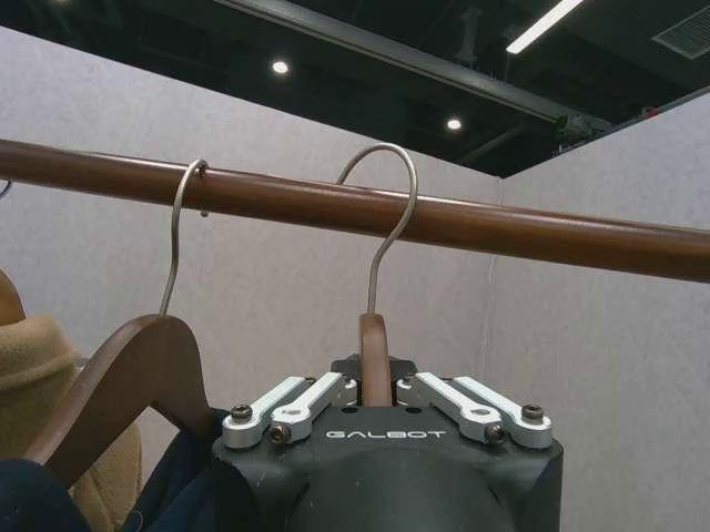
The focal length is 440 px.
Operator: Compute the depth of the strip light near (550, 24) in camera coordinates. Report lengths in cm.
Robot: About 288 cm.
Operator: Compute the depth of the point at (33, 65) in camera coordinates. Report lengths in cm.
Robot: About 163 cm.
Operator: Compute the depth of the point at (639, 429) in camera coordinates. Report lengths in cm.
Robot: About 126 cm.
